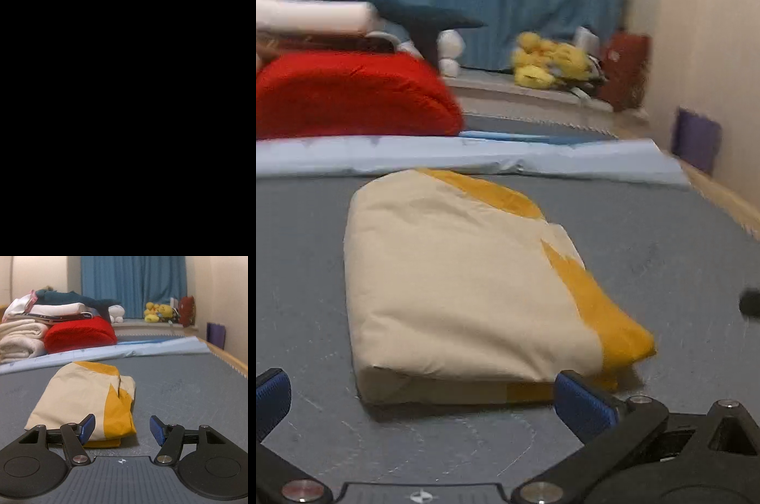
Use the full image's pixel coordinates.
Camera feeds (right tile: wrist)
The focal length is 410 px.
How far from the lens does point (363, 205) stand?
20.27 inches

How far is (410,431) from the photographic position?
1.054ft

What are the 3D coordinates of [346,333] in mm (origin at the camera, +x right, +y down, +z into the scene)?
(-176, 90, 408)

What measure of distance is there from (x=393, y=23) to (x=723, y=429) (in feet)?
4.221

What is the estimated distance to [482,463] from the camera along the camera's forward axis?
30.9 centimetres

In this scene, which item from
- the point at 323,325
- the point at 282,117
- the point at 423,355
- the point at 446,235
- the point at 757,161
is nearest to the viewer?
the point at 423,355

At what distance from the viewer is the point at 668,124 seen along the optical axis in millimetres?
1682

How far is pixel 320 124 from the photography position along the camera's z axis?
0.923 m

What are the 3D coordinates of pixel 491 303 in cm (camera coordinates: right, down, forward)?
(-1.6, 5.1, 39.7)

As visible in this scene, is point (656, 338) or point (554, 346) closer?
point (554, 346)

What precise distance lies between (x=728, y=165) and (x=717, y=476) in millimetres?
1681

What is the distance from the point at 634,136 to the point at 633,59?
0.350 meters

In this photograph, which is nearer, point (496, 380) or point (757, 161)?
point (496, 380)

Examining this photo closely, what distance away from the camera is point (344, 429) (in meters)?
0.302

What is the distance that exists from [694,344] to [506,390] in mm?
328

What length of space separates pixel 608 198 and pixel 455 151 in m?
0.418

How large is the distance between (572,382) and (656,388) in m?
0.368

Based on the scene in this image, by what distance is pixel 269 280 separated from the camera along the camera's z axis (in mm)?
452

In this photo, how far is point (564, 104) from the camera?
5.302 ft

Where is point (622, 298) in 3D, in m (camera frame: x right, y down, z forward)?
(0.180, 0.069, 0.603)

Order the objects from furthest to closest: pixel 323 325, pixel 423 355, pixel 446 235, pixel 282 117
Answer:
pixel 282 117 > pixel 446 235 > pixel 323 325 > pixel 423 355

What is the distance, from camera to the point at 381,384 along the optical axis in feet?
1.037

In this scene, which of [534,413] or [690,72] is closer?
[534,413]
